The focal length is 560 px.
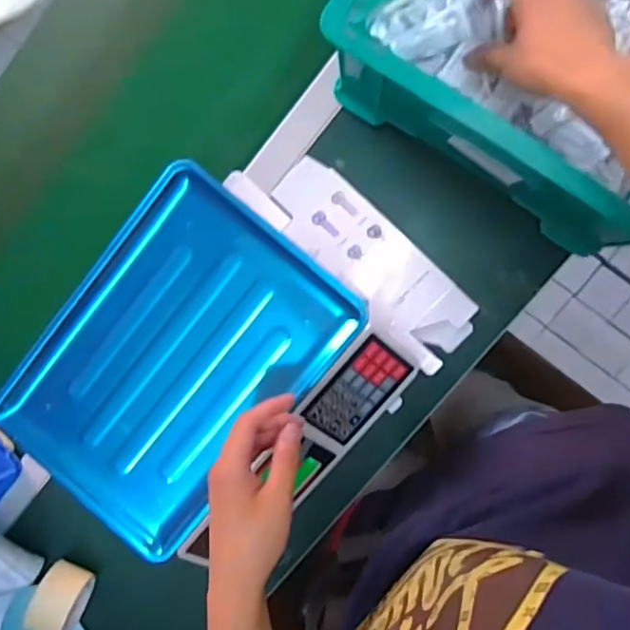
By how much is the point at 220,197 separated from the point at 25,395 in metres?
0.287

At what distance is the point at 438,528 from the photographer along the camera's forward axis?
0.485m

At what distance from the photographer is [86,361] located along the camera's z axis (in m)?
0.566

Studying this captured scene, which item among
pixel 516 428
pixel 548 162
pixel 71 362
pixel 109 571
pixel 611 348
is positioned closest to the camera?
pixel 548 162

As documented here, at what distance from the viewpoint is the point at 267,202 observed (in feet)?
2.088

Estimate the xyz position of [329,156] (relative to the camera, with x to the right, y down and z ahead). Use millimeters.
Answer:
(14, -176, 639)

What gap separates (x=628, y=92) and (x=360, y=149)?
0.285 metres

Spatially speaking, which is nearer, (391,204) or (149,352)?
(149,352)

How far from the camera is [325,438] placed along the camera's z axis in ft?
2.025

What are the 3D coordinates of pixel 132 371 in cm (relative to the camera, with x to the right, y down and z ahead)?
(-19.3, 6.0, 57.6)

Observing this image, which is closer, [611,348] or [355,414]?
[355,414]

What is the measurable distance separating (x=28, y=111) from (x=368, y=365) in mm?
737

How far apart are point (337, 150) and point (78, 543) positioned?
0.581 m

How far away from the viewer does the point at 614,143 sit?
422mm

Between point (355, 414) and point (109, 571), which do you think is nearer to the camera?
point (355, 414)

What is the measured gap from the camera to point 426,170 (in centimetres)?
64.8

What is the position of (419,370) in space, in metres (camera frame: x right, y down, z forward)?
(0.113, 0.062, 0.629)

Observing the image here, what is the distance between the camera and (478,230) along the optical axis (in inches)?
25.56

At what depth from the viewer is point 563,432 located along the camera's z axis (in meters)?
0.570

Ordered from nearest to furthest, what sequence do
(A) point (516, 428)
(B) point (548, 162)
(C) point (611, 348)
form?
1. (B) point (548, 162)
2. (A) point (516, 428)
3. (C) point (611, 348)

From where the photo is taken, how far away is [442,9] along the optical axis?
524mm

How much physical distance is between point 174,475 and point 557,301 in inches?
30.47

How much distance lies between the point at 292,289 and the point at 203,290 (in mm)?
93
